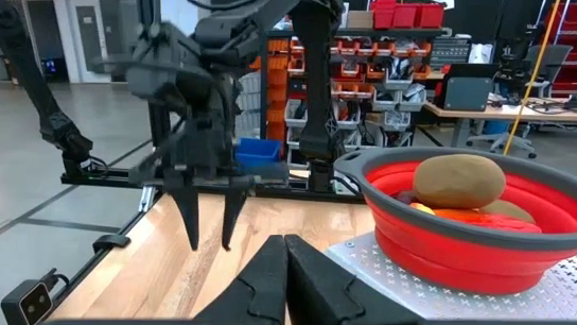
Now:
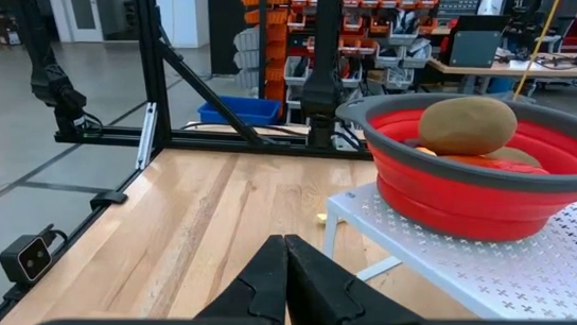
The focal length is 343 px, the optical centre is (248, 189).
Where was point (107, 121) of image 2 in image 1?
[111, 159]
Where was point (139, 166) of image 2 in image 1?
[142, 208]
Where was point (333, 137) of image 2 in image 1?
[332, 182]
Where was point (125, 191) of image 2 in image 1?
[128, 234]
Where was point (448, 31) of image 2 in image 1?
[441, 76]
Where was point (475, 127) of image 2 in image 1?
[467, 183]
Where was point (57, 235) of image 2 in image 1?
[59, 279]
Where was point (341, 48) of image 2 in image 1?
[338, 93]
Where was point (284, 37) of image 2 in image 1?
[285, 81]
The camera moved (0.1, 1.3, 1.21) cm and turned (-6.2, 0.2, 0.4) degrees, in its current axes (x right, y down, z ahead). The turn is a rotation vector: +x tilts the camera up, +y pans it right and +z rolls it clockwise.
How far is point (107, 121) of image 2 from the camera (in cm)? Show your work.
In image 1: (111, 159)
Lens distortion: small
Without the rotation = (111, 159) rotated by (6.2, -0.2, -0.4) degrees = (107, 122)
Parallax in y = 122 − 121 = 1 px, too small to triangulate
Depth ≈ 328.7 cm
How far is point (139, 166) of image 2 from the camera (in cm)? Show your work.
In image 1: (142, 208)
Lens distortion: small
Without the rotation = (142, 208) rotated by (6.2, -0.2, -0.4) degrees = (141, 172)
Parallax in y = 172 − 166 = 6 px, too small to triangulate
Depth ≈ 71.1 cm
